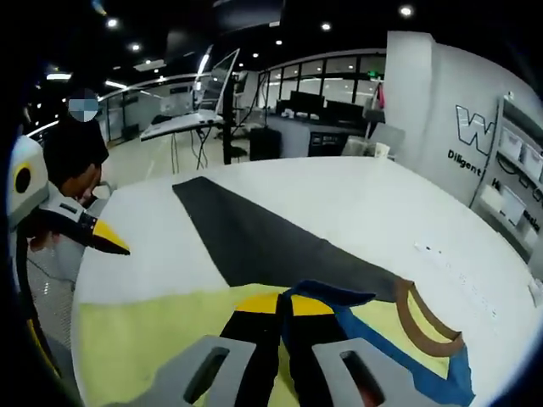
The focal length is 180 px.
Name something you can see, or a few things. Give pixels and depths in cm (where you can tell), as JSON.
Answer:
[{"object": "brown collar band", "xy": [424, 326]}, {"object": "table", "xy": [290, 188], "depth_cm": 39.4}]

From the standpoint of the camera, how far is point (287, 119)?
218.5 cm

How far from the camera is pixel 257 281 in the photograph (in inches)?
7.56

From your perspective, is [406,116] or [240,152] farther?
[240,152]

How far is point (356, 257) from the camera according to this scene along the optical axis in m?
0.234

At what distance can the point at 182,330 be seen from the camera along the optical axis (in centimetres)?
12.8

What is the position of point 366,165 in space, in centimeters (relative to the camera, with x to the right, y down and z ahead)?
(32.9, -18.1, 62.8)

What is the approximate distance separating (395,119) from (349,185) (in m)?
2.209

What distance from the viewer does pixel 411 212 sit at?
1.186 ft

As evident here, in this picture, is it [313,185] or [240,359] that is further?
[313,185]

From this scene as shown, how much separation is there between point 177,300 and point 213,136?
477.8cm

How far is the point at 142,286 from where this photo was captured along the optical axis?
15.7 cm

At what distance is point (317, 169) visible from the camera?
519 millimetres

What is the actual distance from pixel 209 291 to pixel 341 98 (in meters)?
4.238

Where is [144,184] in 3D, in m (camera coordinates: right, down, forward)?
(-0.359, -0.074, 0.368)

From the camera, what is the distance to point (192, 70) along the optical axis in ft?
13.106

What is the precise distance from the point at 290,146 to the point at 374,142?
112.0cm

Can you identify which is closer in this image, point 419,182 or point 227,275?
point 227,275
